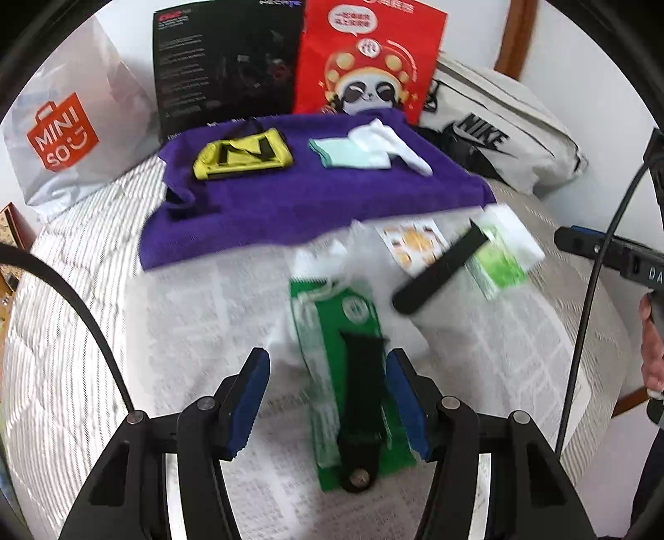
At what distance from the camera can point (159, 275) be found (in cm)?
16.1

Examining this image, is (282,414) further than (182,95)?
No

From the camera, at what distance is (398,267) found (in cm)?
18.3

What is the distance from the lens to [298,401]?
13.3cm

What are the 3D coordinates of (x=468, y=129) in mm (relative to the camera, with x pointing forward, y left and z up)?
(333, -247, 278)

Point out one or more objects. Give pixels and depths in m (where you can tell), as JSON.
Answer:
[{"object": "purple towel", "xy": [314, 200], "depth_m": 0.180}, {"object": "red panda bag", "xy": [365, 62]}, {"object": "black strap", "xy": [359, 410], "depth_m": 0.123}]

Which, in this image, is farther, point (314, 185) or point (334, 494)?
point (314, 185)

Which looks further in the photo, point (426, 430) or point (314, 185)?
point (314, 185)

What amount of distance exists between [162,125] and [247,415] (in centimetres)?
39.7

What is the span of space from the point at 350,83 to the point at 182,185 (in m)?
0.297

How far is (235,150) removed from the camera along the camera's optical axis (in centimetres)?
25.0

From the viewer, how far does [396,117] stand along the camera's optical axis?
321mm

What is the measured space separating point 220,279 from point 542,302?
307mm

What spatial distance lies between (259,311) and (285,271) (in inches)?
1.47

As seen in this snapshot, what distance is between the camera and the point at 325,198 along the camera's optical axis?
0.601 feet

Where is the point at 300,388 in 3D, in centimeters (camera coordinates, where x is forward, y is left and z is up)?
(13.7, 1.6, -5.7)

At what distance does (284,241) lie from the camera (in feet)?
0.621

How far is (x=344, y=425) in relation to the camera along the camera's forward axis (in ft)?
0.388
